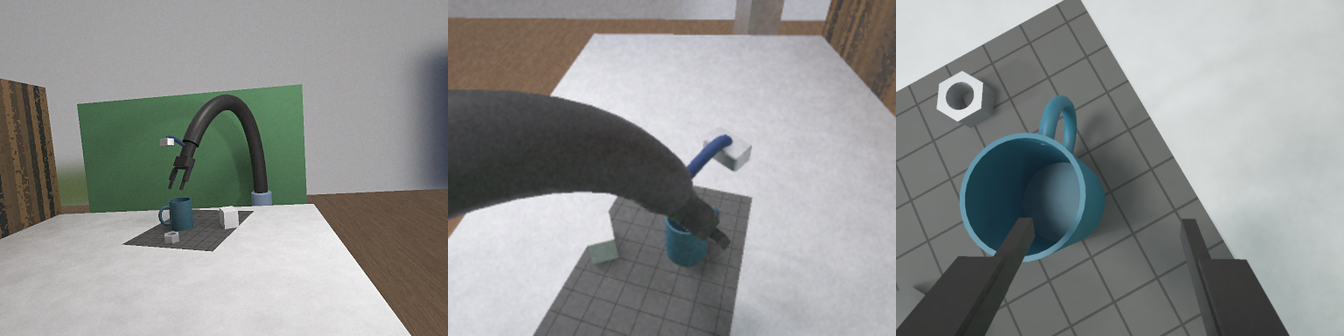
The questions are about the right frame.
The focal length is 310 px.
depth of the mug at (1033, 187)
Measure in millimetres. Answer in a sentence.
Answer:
Measured from the camera, the mug at (1033, 187) is 258 millimetres away.
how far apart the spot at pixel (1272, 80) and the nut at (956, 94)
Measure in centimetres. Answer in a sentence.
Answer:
In the real scene, the spot at pixel (1272, 80) and the nut at (956, 94) are separated by 27 centimetres, point to point.
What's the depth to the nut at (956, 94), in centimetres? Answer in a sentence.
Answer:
In camera coordinates, the nut at (956, 94) has a depth of 27 centimetres.
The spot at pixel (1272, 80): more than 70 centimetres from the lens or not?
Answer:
no
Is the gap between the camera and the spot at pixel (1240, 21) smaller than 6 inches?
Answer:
no
